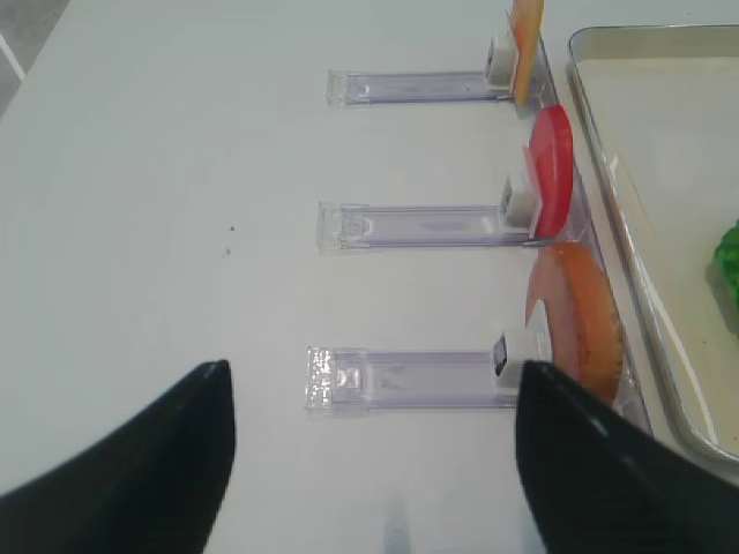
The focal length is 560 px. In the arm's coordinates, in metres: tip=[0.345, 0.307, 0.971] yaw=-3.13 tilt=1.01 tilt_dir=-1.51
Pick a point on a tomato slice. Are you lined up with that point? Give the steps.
Tomato slice: at (552, 173)
Going straight down, the gripper lands at: (398, 535)
Gap right in the image ≈ 0.094 m
Gap up in the image ≈ 0.172 m
Image right, in the arm's axes = (cos(yaw), sin(yaw)) = (cos(-3.13), sin(-3.13)) = (-1.000, -0.012)
Image up, in the arm's axes = (-sin(yaw), cos(yaw)) = (0.012, -1.000)
Move = gap right × image right + gap up × image up = 0.094 × (-1.000, -0.012) + 0.172 × (0.012, -1.000) = (-0.092, -0.173) m
New position = tip + move = (0.345, 0.307) + (-0.092, -0.173) = (0.253, 0.134) m
Distance to move = √((-0.092)² + (-0.173)²) = 0.196 m
Lined up (within 0.02 m)? 0.196 ≥ 0.02, so no
